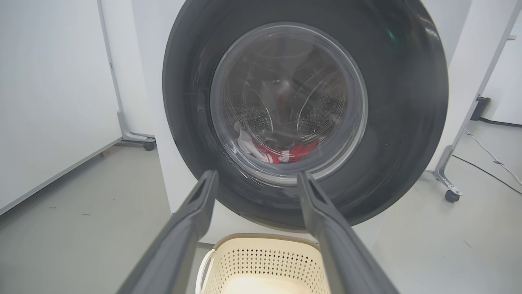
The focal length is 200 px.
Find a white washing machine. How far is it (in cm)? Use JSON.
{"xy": [298, 85], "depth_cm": 42.5}
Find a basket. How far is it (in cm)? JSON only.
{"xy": [259, 263], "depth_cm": 55.7}
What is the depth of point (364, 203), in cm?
36.1
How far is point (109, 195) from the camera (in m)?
0.858
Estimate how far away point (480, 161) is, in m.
1.410
